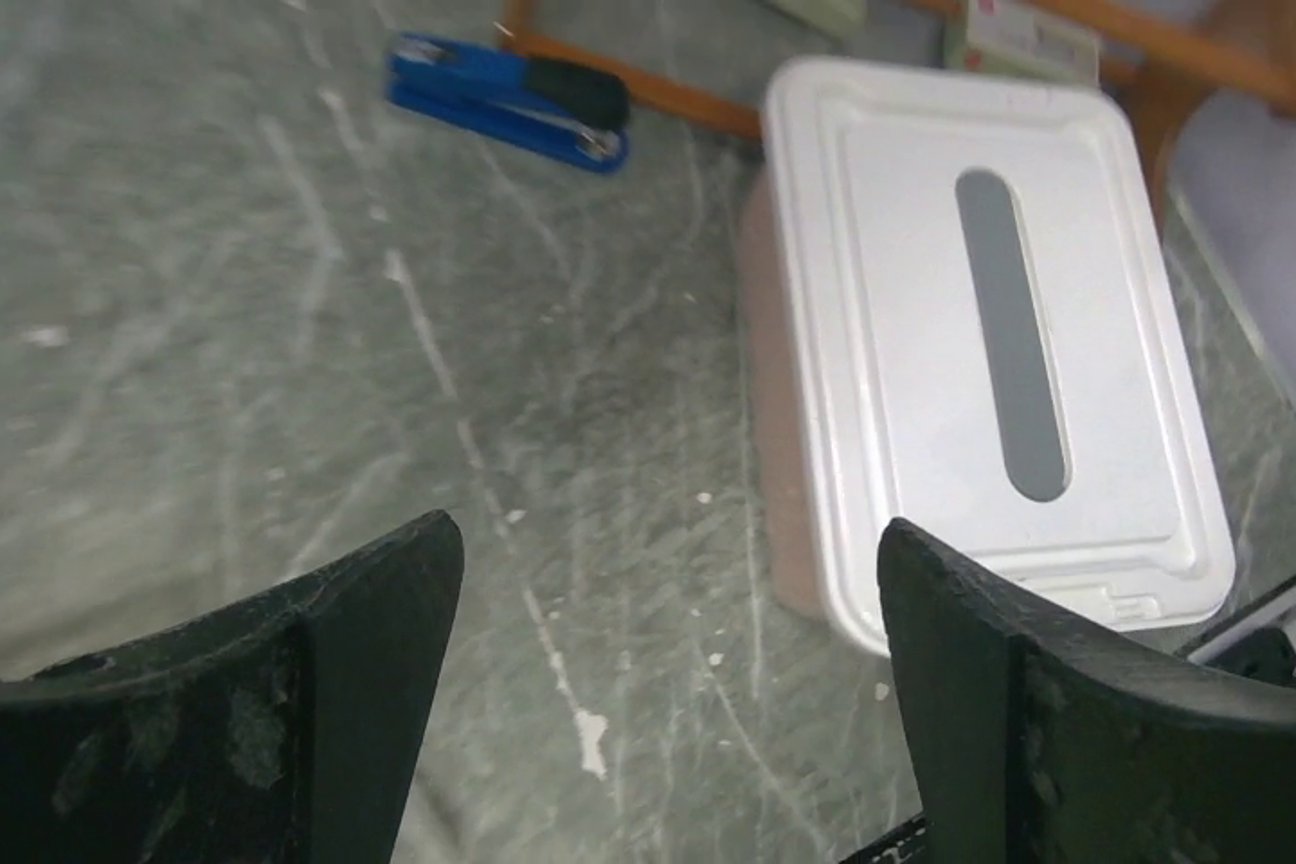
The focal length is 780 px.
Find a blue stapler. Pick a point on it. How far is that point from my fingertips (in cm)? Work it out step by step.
Where the fingertips would meet: at (668, 528), depth ≈ 14.9 cm
Blue stapler: at (546, 103), depth ≈ 45.8 cm
Forward = object depth - fingertip depth = 45.8 - 14.9 = 30.9 cm
Right of the fingertips ≈ -8.5 cm
Down from the fingertips ≈ -21.5 cm
Distance = √(forward² + right² + down²) = √(30.9² + (-8.5)² + (-21.5)²) = 38.6 cm
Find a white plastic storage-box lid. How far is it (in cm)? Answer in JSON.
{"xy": [1001, 409], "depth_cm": 35.8}
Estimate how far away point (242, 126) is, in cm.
45.6
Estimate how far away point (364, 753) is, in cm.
10.6
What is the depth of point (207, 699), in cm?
7.2
